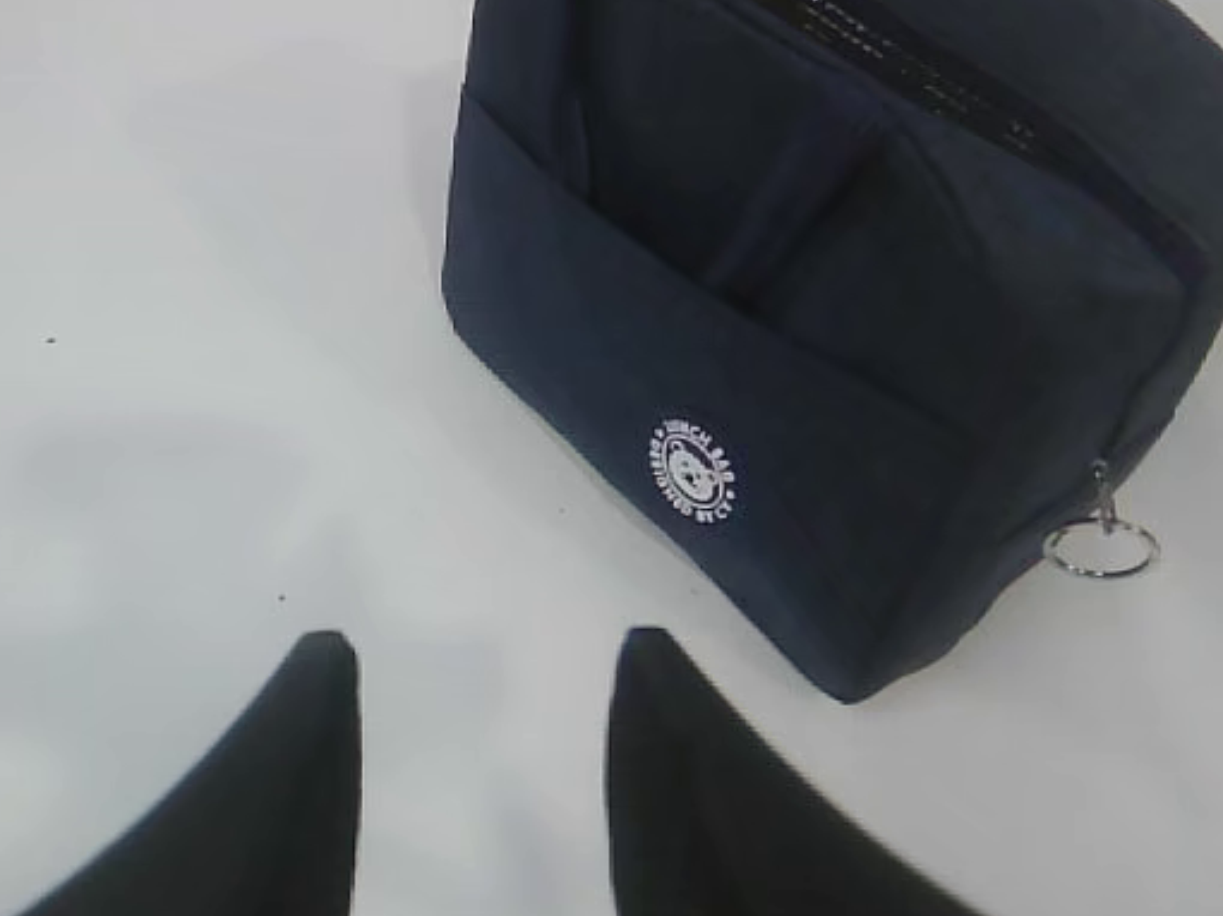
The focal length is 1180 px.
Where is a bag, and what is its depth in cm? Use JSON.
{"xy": [821, 274], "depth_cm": 30.5}
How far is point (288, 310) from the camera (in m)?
0.480
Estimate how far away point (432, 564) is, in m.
0.399
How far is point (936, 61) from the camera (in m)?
0.298
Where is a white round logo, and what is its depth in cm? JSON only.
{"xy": [694, 471], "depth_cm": 36.5}
